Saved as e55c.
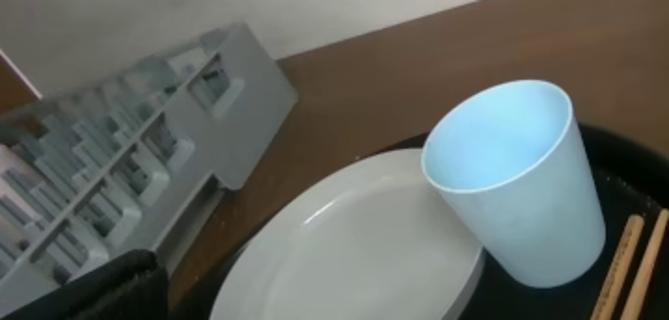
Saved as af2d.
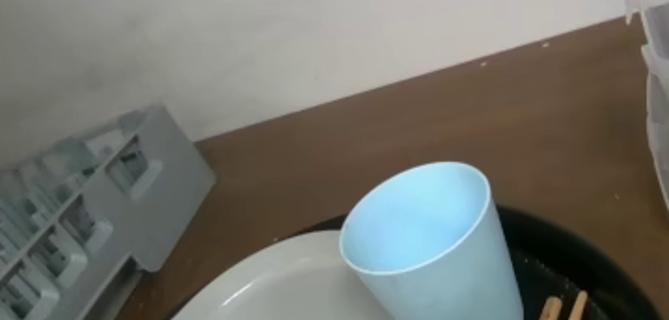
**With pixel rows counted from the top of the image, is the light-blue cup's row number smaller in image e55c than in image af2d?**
yes

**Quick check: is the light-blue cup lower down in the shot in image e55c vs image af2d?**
no

